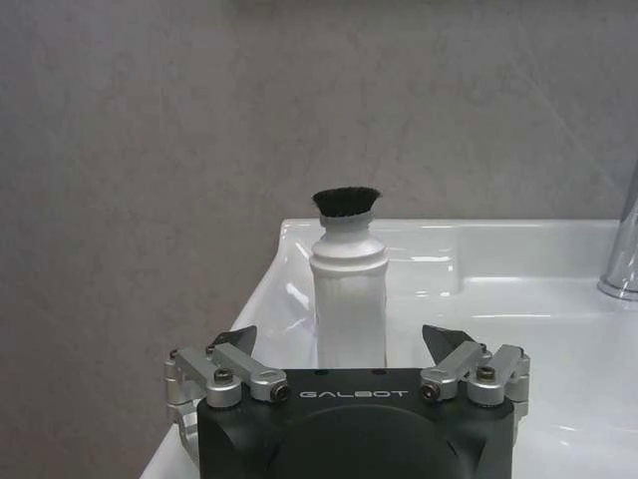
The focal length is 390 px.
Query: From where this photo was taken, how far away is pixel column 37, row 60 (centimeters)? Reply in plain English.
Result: Its depth is about 47.4 cm.
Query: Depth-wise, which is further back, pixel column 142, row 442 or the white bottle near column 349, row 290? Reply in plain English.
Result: That's pixel column 142, row 442.
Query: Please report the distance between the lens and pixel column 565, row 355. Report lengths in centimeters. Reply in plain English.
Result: Approximately 38.7 cm.
